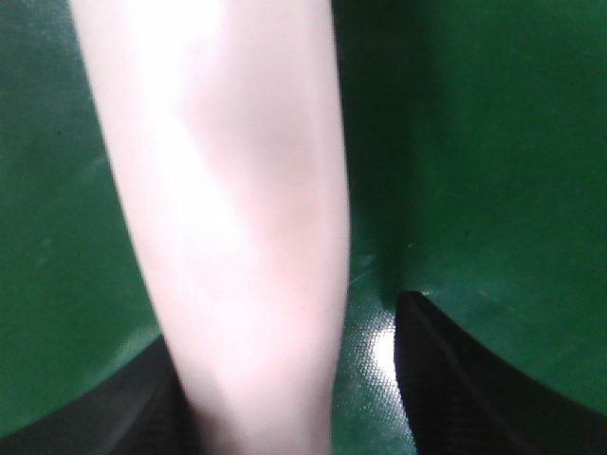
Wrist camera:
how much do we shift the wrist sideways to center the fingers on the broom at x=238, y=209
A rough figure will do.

Roughly 0.01 metres left.

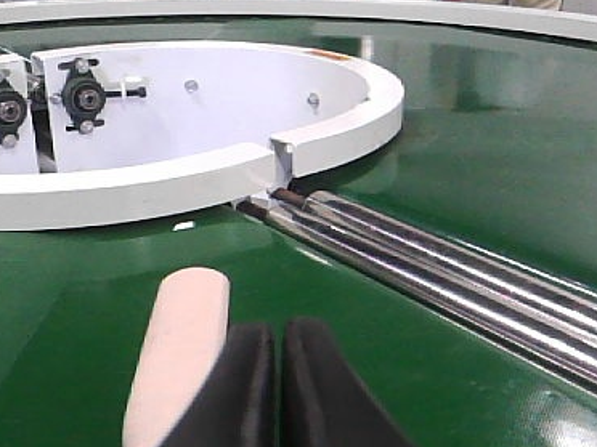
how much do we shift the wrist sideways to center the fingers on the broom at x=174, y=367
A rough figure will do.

Roughly 0.04 metres left.

